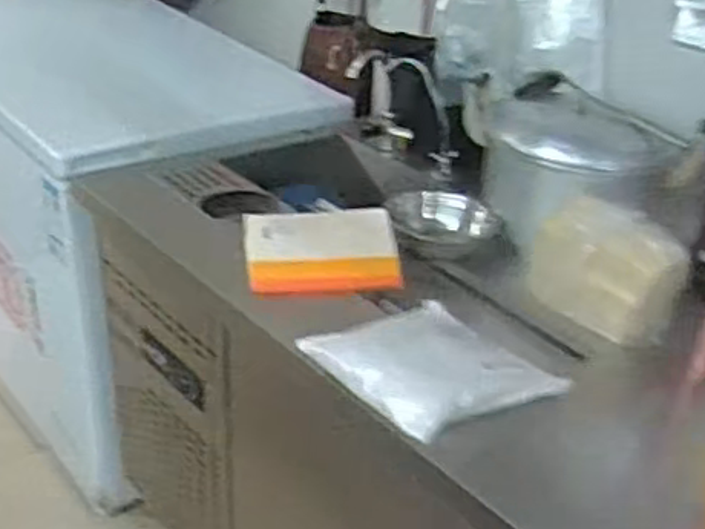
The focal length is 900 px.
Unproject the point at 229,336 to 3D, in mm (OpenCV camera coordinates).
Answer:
(-175, 105, 1315)

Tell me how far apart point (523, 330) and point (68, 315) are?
38.35 inches

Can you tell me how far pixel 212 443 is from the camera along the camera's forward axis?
143.7 centimetres

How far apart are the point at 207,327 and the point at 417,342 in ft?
1.283

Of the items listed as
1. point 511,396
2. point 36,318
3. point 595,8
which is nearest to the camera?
point 511,396

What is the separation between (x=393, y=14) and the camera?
1885mm

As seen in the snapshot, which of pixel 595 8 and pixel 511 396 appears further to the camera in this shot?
pixel 595 8

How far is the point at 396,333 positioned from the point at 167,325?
497 mm

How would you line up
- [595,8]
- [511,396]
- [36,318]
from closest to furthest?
[511,396] → [595,8] → [36,318]

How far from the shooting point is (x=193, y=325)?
4.557 feet

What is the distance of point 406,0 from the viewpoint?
1846 mm

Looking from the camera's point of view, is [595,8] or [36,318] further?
[36,318]

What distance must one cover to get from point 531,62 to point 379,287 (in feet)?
1.731

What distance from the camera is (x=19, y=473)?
2.037 meters

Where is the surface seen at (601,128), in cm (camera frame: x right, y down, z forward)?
(38.4, -21.0, 136.5)

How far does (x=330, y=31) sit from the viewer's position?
215.8 centimetres

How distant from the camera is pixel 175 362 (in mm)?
1484

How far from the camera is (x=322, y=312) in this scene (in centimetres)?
131.2

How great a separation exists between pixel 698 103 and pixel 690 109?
0.016 m

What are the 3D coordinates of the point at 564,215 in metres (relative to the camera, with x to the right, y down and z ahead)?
(0.285, -0.065, 1.188)

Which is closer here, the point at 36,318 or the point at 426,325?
the point at 426,325

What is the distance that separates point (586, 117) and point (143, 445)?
1000mm

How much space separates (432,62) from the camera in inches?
61.11
